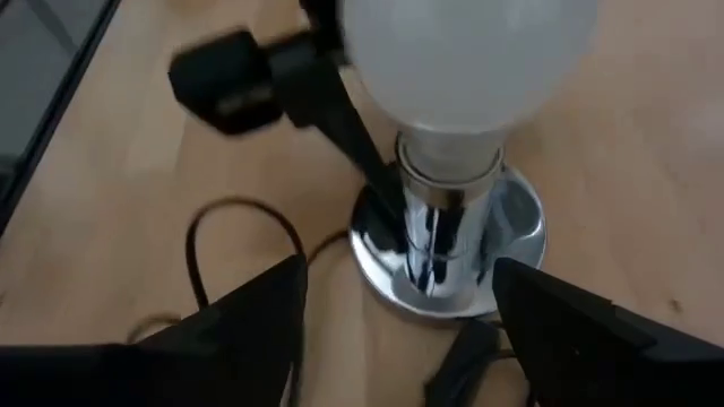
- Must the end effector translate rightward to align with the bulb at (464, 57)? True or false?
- true
